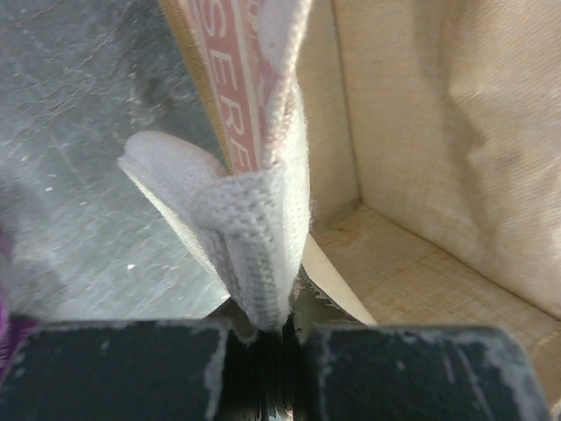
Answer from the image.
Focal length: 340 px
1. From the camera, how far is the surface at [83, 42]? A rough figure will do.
245 millimeters
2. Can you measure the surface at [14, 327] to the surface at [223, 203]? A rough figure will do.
291 millimeters
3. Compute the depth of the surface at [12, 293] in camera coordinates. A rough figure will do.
272 millimeters
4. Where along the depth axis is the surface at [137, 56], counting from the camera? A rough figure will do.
266 millimeters
